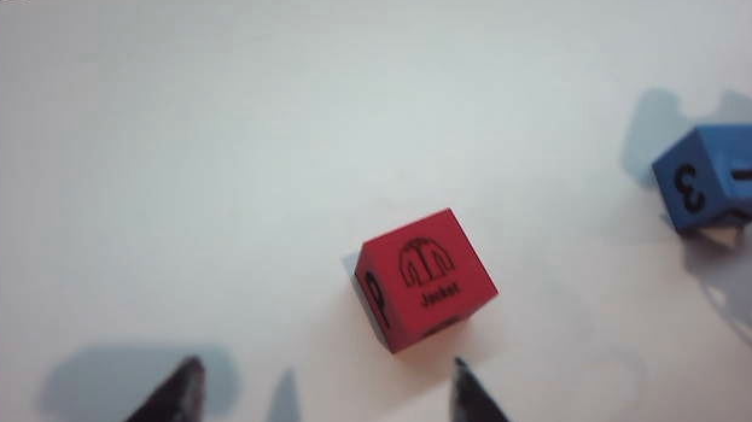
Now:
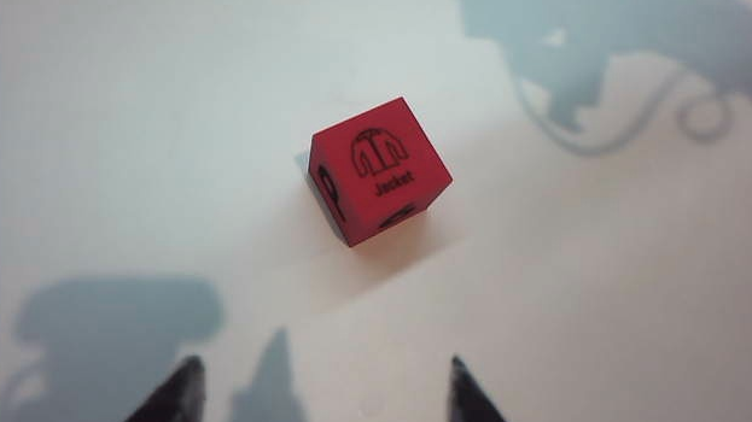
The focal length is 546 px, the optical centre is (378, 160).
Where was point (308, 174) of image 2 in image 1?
[354, 278]
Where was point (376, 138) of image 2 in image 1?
[423, 247]
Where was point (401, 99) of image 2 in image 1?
[449, 210]
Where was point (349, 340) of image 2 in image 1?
out of view
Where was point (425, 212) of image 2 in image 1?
[468, 322]
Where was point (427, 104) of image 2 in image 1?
[472, 211]
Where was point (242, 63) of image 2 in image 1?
[298, 166]
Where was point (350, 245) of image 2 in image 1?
[393, 351]
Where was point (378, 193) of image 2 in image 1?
[424, 303]
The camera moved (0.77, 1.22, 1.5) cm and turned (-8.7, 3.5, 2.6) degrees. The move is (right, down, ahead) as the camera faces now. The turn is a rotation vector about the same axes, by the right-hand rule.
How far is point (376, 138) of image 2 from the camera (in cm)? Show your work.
In image 1: (423, 247)
Lens distortion: small
Without the rotation = (423, 247) rotated by (8.7, -3.5, -2.6) degrees = (391, 162)
Shift in y = 162 − 138 = 24 px
Pixels from centre = 162 − 160 = 2 px
Depth = (focal length × move down − pixels from centre × move ahead) / shift = (546 × 1.22 − 2 × 1.5) / 24 = (666.12 − 3) / 24 = 663.12 / 24 = 27.6 cm
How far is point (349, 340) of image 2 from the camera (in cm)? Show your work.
In image 1: out of view, so can't triangulate
Depth ≈ 28.1 cm
